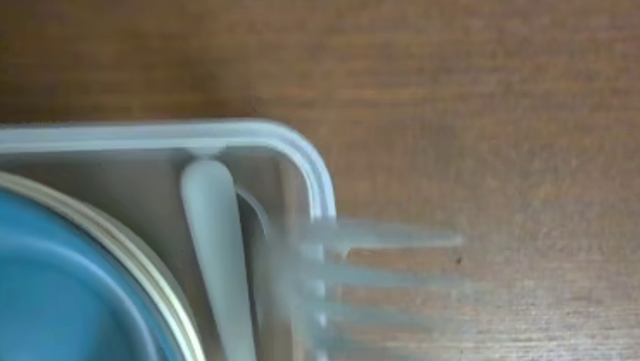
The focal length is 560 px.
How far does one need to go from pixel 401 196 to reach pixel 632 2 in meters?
0.123

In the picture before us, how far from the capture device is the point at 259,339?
240 millimetres

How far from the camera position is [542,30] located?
24.2cm

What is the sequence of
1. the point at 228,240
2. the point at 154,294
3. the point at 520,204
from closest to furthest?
the point at 154,294, the point at 228,240, the point at 520,204

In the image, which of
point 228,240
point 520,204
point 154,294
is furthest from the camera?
point 520,204

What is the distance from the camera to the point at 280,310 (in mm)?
239

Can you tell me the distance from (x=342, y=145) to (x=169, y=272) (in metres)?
0.090

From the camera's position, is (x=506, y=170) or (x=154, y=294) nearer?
(x=154, y=294)

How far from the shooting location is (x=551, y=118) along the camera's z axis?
24.5 cm

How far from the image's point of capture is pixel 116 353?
0.213 meters

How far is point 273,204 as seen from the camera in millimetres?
235

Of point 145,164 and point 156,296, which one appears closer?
point 156,296

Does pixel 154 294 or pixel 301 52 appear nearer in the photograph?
pixel 154 294

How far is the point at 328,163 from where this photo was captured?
0.792 ft

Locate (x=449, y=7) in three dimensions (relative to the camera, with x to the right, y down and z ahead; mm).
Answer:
(53, -70, 240)

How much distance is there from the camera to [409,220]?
0.245 m

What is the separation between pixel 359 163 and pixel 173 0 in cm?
10.2

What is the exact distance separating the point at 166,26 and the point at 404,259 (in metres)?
0.141

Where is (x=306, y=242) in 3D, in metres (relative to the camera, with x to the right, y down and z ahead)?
(-0.006, 0.027, 0.238)

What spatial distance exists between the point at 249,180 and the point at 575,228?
143 millimetres

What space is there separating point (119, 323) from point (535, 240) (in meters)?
0.179

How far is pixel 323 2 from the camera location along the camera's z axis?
0.237 metres

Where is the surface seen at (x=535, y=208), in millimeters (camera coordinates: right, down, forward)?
(93, 12, 247)
